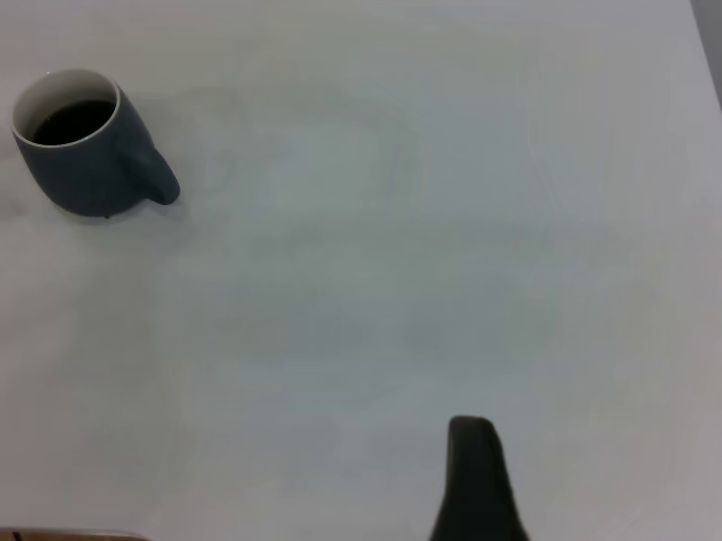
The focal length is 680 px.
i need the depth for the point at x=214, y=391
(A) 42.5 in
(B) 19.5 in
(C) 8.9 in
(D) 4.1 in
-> B
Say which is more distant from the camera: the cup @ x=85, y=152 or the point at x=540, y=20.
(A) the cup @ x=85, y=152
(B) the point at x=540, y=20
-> B
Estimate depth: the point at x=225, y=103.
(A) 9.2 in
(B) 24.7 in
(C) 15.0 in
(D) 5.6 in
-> B
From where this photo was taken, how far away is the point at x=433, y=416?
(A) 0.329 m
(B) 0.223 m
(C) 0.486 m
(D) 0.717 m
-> C
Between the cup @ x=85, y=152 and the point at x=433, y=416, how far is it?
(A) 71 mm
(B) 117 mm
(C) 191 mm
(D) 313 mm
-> D
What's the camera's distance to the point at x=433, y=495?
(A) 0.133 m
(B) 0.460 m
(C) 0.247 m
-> B
